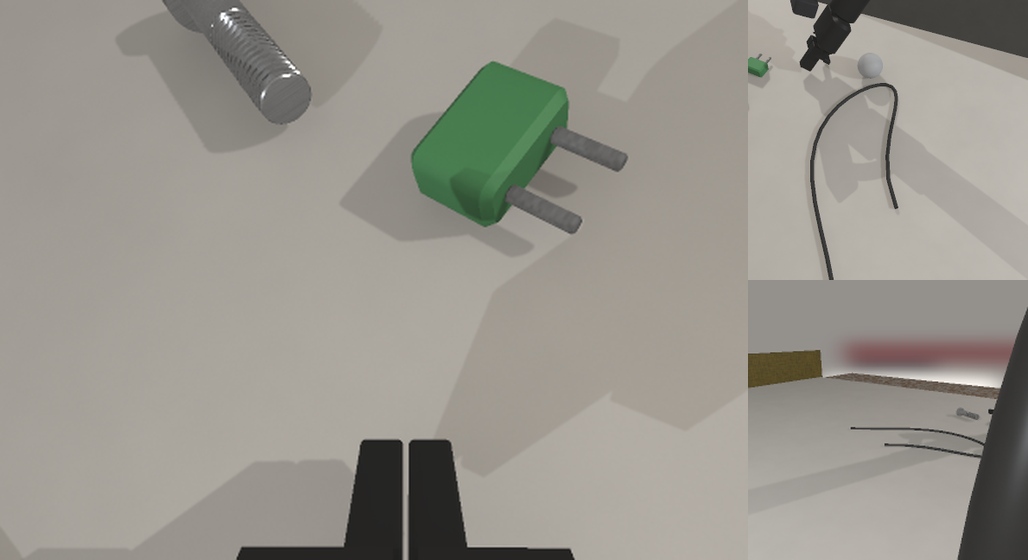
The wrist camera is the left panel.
find the forward offset of the bolt from the fingertips along the gripper's axis
[cm] Digits only.
7.4
What's the along-axis gap between the gripper tips and the plug? [cm] Digits only.
3.7
Compute the lateral displacement of the plug from the center of the fingertips. [cm]
right by 2.2
Please say whether the bolt lies to the right of the robot's hand.
no
